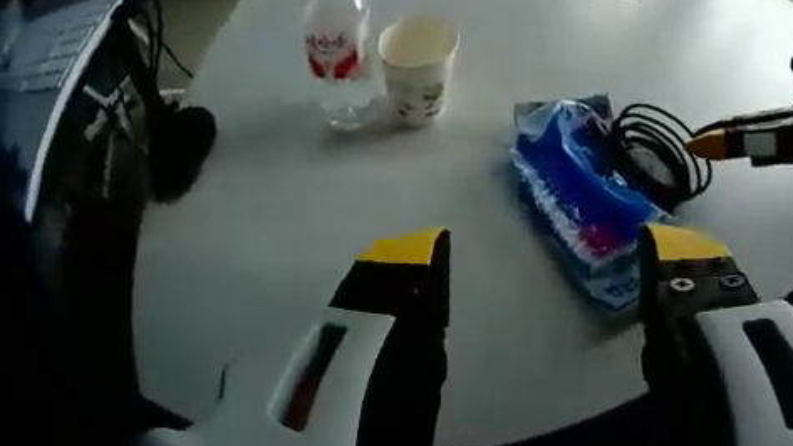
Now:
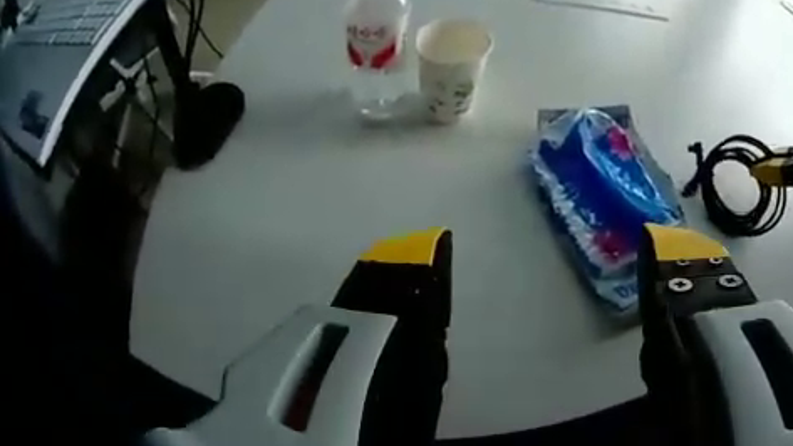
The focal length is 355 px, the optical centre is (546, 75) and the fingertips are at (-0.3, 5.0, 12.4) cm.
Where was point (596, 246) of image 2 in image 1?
[582, 242]
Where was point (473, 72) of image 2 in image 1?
[441, 73]
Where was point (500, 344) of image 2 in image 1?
[495, 352]
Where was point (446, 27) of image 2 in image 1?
[409, 28]
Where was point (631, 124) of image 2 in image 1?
[610, 114]
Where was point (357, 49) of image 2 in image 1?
[319, 60]
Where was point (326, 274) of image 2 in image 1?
[312, 292]
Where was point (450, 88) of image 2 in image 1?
[417, 91]
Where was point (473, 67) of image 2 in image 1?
[440, 68]
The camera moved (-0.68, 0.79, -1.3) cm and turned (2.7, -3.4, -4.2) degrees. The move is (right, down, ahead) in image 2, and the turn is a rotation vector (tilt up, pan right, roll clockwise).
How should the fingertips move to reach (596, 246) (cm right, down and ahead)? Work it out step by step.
Same point in image 1: (582, 242)
Lens distortion: significant, but it mostly cancels in the depth
With the camera's turn undone = (582, 242) rotated by (-2.7, 3.4, 4.2) degrees = (591, 267)
Disparity in y = 267 − 246 = 21 px
Pixels from centre = 267 − 75 = 192 px
Depth = (focal length × move down − pixels from centre × move ahead) / disparity = (355 × 0.79 − 192 × (-1.3)) / 21 = (280.45 − (-249.6)) / 21 = 530.05 / 21 = 25.2 cm
Right of the camera ≈ 3.9 cm
Down from the camera ≈ 13.4 cm
From the fingertips = (right, down, depth) − fingertips = (3.9, 13.4, 25.2) − (-0.3, 5.0, 12.4) = (4.2, 8.4, 12.8) cm
Between the fingers? no
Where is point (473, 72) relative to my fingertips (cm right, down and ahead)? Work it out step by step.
Same point in image 1: (441, 73)
Lens distortion: too large to triangulate
Depth by eye ≈ 30.1 cm
Right of the camera = (x − centre x) × depth / focal length = (473 − 546) × 30.1 / 355 = -6.2 cm
Down from the camera = (y − centre y) × depth / focal length = (72 − 75) × 30.1 / 355 = -0.3 cm
From the fingertips = (right, down, depth) − fingertips = (-6.2, -0.3, 30.1) − (-0.3, 5.0, 12.4) = (-5.9, -5.3, 17.7) cm
Between the fingers? no
